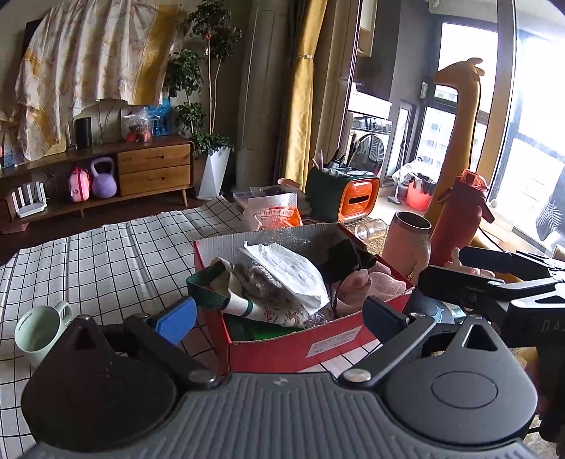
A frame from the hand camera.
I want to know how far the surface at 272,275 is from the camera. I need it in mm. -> Roughly 300 mm from the viewpoint.
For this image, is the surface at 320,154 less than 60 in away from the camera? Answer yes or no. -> yes
